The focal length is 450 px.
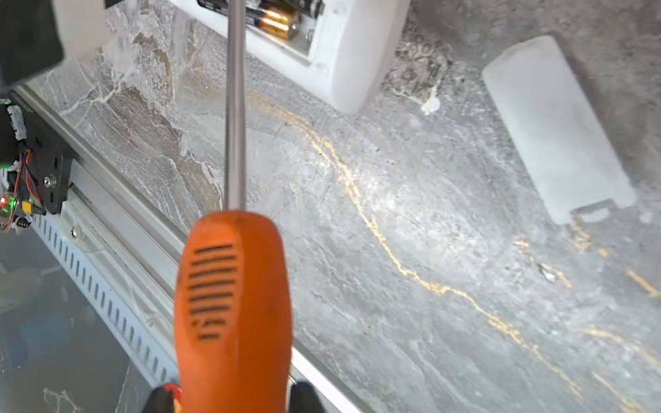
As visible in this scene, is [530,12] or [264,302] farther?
[530,12]

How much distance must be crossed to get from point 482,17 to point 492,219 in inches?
2.94

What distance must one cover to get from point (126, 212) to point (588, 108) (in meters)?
0.295

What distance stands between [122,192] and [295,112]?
0.177 meters

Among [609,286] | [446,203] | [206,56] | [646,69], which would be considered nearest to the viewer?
[646,69]

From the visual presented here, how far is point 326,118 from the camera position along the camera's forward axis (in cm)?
22.7

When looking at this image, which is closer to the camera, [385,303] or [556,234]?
[556,234]

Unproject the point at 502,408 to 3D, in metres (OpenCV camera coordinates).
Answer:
(0.067, 0.077, 0.217)

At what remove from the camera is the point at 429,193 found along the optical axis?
210mm

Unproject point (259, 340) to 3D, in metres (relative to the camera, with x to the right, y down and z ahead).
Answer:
(-0.013, 0.021, 0.078)

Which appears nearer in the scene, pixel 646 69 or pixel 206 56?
pixel 646 69

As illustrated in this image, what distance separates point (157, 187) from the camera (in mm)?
305

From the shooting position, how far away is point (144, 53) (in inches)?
11.19

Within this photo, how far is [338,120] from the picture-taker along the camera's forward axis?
224 millimetres

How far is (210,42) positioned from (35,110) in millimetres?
247

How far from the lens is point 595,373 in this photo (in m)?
0.197

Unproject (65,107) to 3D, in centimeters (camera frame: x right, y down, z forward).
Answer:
(-23.4, -8.1, 34.9)

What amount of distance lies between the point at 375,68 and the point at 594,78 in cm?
7.6

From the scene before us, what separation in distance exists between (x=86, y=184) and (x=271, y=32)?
280 millimetres

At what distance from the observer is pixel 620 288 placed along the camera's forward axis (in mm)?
187

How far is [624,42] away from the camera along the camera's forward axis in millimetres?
168

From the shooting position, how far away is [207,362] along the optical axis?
7.4cm

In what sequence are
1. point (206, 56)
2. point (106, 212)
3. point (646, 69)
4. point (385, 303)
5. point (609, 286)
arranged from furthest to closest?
point (106, 212) > point (206, 56) > point (385, 303) > point (609, 286) > point (646, 69)
